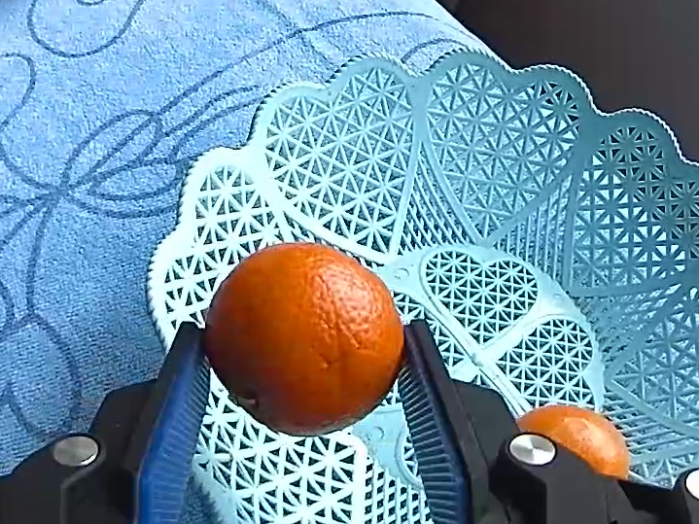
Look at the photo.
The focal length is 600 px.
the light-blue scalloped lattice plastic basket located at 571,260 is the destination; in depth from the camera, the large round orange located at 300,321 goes farther
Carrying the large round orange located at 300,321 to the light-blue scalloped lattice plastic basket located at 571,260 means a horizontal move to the right in the frame.
